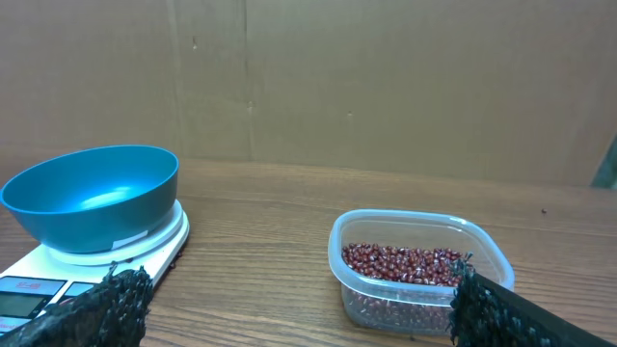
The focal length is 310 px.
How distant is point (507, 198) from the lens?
0.533 m

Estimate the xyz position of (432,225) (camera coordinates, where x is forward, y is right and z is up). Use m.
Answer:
(0.337, 0.137, -0.057)

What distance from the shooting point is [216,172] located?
0.595 metres

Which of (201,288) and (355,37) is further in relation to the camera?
(355,37)

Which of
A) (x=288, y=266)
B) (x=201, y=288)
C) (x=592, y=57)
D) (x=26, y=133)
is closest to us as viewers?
(x=201, y=288)

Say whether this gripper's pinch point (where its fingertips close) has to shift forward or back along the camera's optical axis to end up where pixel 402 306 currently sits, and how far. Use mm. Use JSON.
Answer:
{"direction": "forward", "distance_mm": 165}

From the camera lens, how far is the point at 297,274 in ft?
1.166

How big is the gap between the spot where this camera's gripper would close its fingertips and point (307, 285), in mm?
261

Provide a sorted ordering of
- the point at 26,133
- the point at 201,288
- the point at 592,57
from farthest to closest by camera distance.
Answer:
the point at 26,133 > the point at 592,57 > the point at 201,288

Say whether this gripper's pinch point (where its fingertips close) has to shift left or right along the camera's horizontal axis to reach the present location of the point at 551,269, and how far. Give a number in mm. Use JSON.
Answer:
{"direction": "right", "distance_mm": 296}

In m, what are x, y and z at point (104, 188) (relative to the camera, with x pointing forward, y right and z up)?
(0.412, -0.266, -0.022)

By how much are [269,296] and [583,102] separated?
0.604 m

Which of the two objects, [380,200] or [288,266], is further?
[380,200]

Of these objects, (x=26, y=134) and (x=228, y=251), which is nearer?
(x=228, y=251)

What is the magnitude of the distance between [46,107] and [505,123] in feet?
2.992

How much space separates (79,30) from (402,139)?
2.095 feet

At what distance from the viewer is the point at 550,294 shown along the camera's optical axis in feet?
1.102

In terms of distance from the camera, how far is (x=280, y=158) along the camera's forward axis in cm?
64.0

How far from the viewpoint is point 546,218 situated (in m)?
0.478

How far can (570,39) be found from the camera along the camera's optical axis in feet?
1.619

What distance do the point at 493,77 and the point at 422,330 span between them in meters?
0.449

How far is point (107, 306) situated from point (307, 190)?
467mm

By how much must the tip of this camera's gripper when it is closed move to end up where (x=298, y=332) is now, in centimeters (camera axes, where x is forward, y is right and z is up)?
(19.3, -0.7, -11.3)

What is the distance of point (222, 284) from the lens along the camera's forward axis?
1.112ft

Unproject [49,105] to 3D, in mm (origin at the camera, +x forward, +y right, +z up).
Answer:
(653, -538, 140)

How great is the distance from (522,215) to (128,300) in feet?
1.817

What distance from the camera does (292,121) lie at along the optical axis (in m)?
0.606
